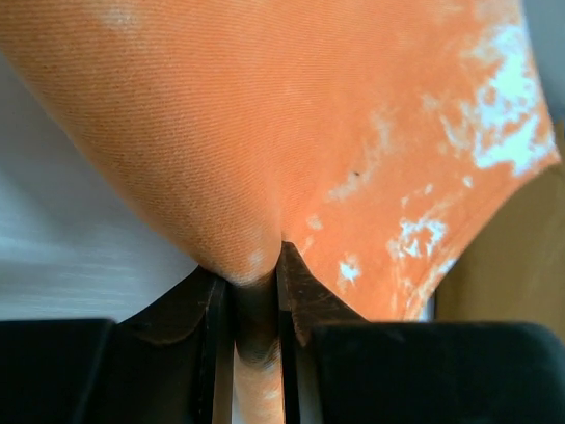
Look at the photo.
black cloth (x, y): No black cloth in this image.
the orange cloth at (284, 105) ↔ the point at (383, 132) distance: 66 mm.
